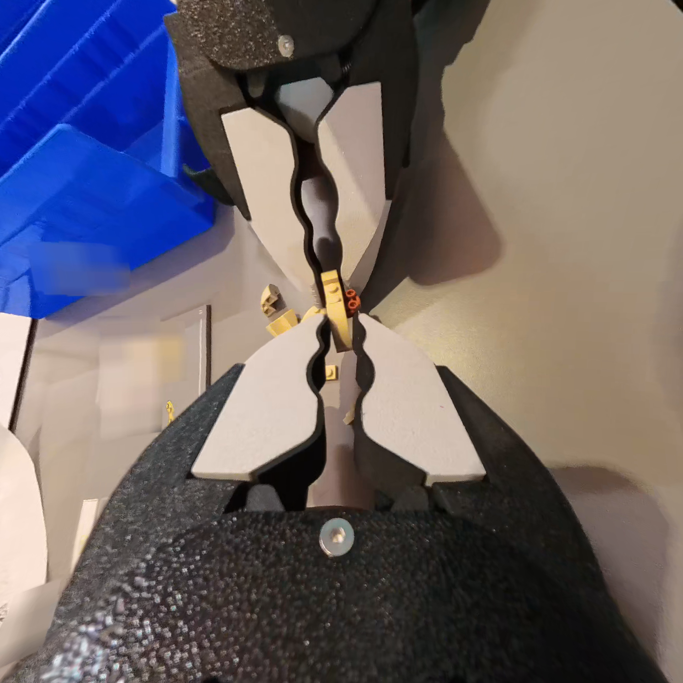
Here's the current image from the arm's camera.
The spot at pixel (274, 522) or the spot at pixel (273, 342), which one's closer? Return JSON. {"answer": "spot at pixel (274, 522)"}
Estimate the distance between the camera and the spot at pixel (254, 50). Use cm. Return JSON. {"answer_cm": 10.4}
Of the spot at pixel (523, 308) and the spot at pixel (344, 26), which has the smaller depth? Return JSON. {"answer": "spot at pixel (344, 26)"}
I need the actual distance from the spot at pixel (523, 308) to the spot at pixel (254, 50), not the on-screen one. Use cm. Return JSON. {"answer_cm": 15.0}
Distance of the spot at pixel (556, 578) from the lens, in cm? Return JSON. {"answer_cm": 4.8}
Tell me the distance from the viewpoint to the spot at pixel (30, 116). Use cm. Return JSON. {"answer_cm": 30.2}
